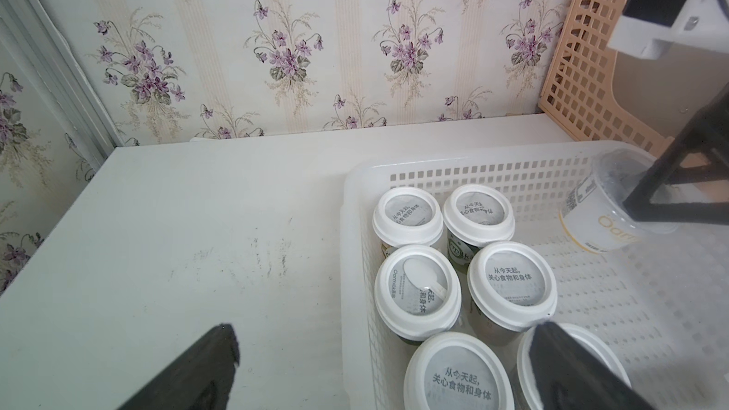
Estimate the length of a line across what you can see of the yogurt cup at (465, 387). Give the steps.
Actual span ≈ 6.9 cm
Opposite edges: (403, 387), (510, 387)
Span in pixels = 510 − 403 = 107 px
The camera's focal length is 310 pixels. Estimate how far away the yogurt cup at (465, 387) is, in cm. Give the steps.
Distance from the camera = focal length × actual span / span in pixels = 310 × 6.9 / 107 = 20.0 cm
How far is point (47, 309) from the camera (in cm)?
32.3
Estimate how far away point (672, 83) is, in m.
0.423
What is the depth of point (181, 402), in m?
0.071
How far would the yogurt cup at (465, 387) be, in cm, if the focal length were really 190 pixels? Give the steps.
Distance from the camera = focal length × actual span / span in pixels = 190 × 6.9 / 107 = 12.3 cm
